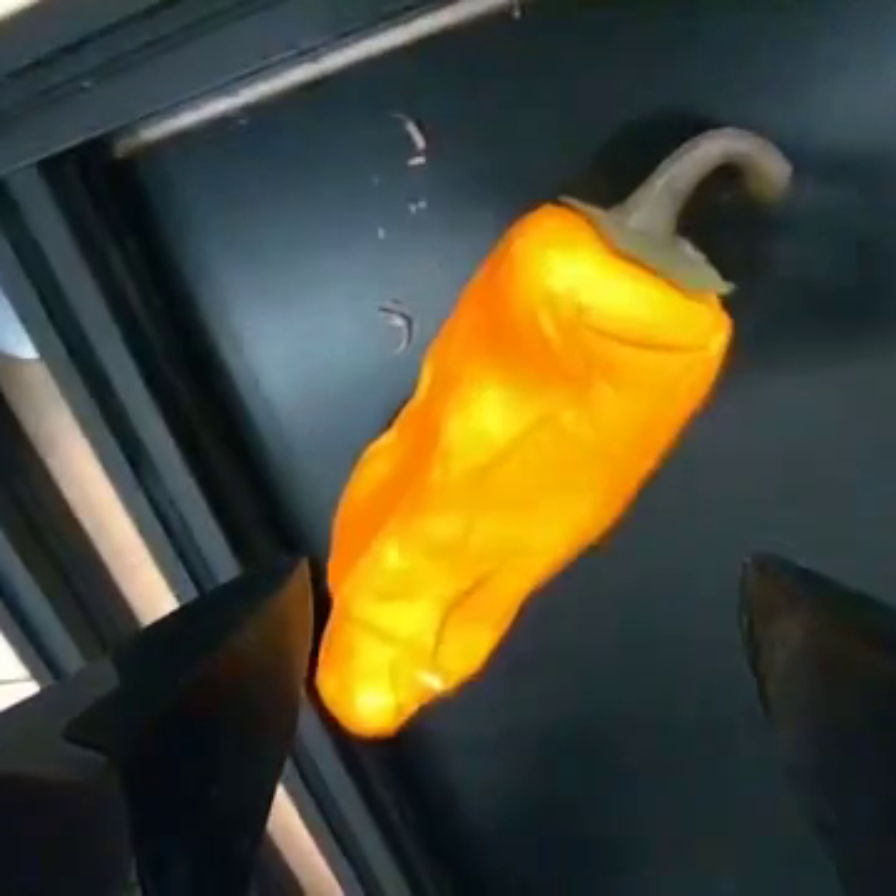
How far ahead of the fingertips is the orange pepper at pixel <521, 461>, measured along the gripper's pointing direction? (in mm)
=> ~9 mm.
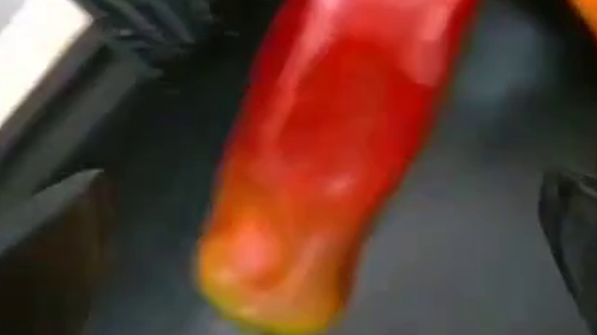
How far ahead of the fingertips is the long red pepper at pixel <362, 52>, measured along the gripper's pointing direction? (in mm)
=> ~23 mm.
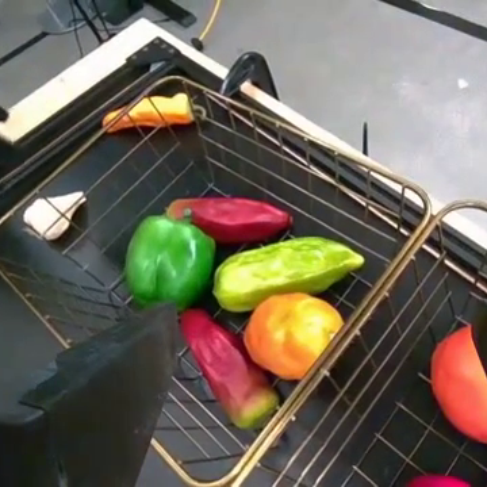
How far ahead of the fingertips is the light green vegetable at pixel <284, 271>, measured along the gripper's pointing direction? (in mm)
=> ~236 mm.
